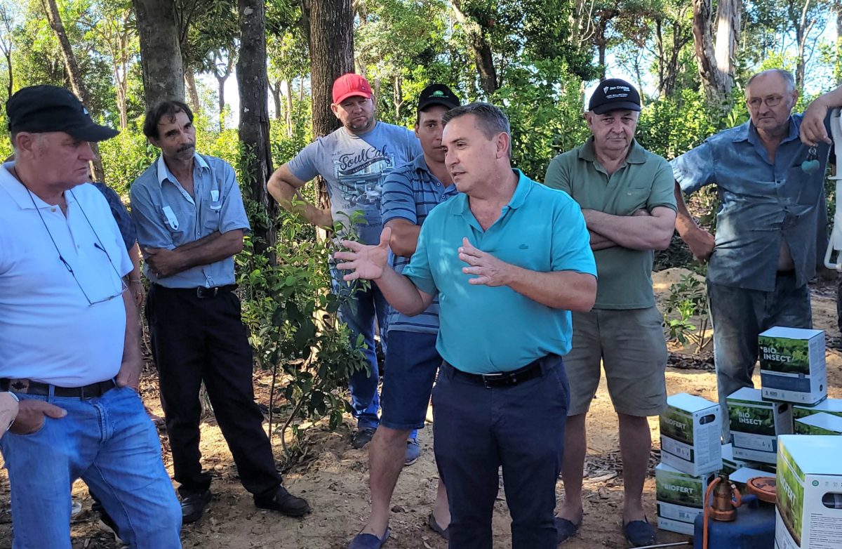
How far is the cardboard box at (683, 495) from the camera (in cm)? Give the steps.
Endpoints: (681, 472), (666, 531)
Actual size ≈ 30.6 cm
Size in the image = √((681 - 666)² + (531 - 472)²) = 61 px
Focal length ≈ 700 px
Distance = focal length × actual size / size in the image = 700 × 30.6 / 61 = 351.1 cm
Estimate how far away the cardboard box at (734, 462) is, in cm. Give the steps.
Endpoints: (728, 442), (728, 474)
Actual size ≈ 16.8 cm
Size in the image = 474 - 442 = 32 px
Distance = focal length × actual size / size in the image = 700 × 16.8 / 32 = 367.5 cm
